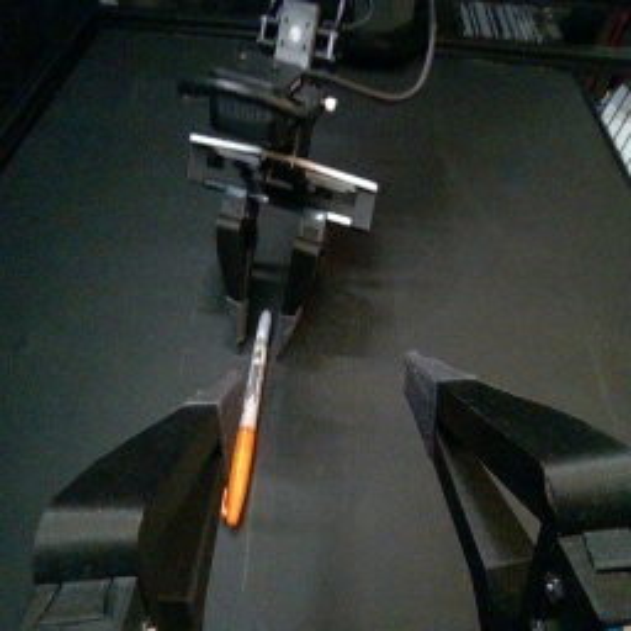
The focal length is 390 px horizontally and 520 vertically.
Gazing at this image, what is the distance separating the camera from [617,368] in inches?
14.46

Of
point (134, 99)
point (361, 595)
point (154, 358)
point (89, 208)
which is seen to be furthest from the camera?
point (134, 99)

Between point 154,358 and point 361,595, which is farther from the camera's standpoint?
point 154,358

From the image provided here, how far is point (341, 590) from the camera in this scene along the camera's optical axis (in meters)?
0.28

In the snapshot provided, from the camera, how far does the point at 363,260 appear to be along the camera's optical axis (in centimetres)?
41.6

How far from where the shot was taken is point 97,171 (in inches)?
18.22

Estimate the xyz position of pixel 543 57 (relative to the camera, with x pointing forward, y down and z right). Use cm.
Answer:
(61.6, -31.8, 36.9)

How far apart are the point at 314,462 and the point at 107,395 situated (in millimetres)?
188

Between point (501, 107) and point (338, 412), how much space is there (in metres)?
0.43

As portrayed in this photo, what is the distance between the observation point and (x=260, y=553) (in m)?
0.29

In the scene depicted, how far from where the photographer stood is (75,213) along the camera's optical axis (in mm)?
433

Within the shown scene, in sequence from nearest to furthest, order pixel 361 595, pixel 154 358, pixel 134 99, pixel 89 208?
pixel 361 595 → pixel 154 358 → pixel 89 208 → pixel 134 99

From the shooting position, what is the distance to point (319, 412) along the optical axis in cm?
33.9

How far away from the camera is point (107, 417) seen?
0.33m

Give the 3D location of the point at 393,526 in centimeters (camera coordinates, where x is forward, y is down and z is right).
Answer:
(30.0, 12.1, 6.1)

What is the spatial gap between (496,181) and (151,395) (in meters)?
0.44

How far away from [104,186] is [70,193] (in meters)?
0.04

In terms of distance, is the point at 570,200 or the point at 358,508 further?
the point at 570,200

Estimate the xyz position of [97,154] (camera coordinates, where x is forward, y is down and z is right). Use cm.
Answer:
(47.7, -15.5, -27.2)

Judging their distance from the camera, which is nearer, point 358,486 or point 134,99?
point 358,486

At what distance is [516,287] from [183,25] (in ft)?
1.94

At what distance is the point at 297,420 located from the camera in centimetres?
33.6

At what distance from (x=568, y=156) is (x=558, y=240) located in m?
0.12
